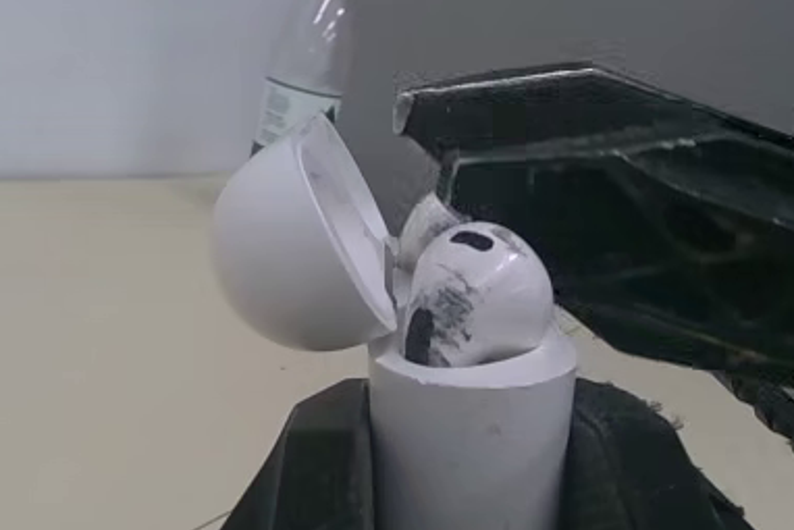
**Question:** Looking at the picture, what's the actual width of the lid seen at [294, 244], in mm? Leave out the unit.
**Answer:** 18

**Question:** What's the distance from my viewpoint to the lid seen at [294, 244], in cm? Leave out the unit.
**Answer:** 7.3

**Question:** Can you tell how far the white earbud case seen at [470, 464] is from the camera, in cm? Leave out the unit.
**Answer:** 7.4

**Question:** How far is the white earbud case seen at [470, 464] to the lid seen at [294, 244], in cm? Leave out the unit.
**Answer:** 2.5

